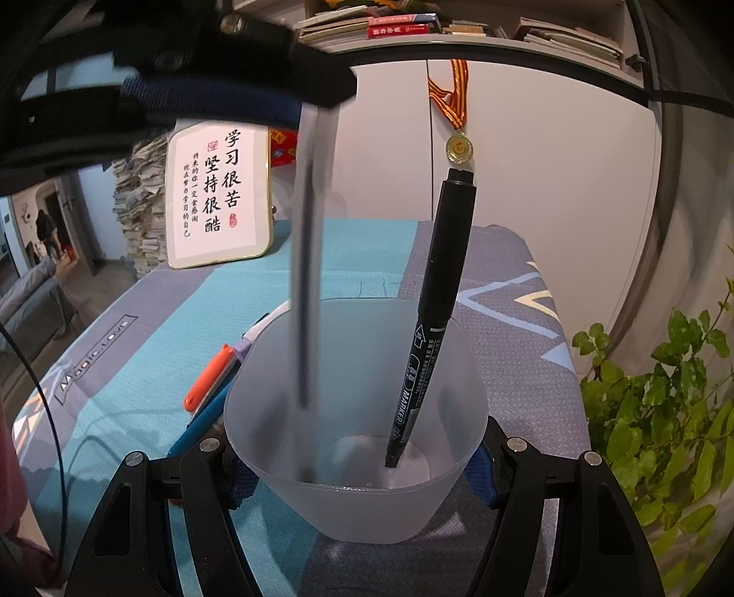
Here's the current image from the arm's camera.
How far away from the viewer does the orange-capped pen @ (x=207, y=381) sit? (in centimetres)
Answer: 17.5 cm
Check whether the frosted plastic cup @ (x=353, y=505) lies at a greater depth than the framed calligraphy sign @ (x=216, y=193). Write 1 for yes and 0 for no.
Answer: 0
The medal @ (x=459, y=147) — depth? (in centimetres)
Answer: 45.6 cm
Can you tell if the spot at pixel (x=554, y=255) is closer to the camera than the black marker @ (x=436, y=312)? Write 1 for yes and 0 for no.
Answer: 0
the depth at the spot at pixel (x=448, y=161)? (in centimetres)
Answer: 49.5 cm
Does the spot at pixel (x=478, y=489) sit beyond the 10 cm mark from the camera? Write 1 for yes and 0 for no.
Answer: 0
